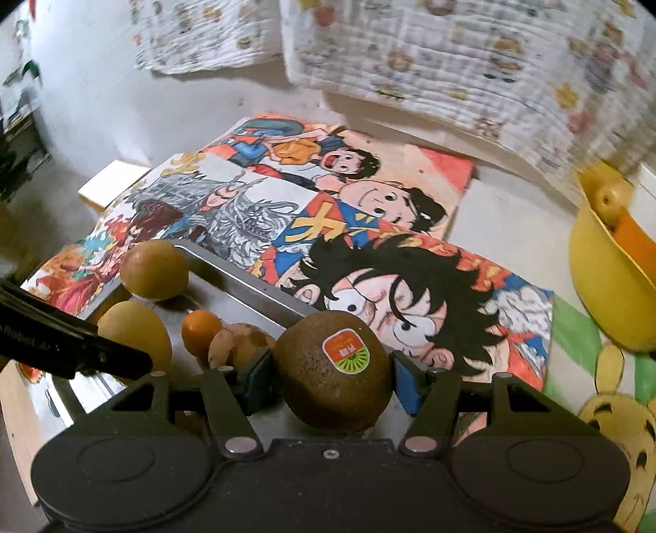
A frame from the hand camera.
1. Assuming the kiwi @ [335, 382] and the yellowish fruit @ [153, 267] were identical in real size, which would cover fewer pixels, the yellowish fruit @ [153, 267] or the kiwi?
the yellowish fruit
2. If the photo is flipped horizontally, on which side of the kiwi would the yellowish fruit @ [153, 267] appear: right or left?
right
3. Which direction, left or right in the image, do you nudge the kiwi to move it farther from the yellowish fruit @ [153, 267]?
right
4. Suppose the yellowish fruit @ [153, 267] and the kiwi were shifted, keeping their distances from the camera, so it looked straight through both. Which would be in front, the yellowish fruit @ [153, 267] or the kiwi?
the kiwi
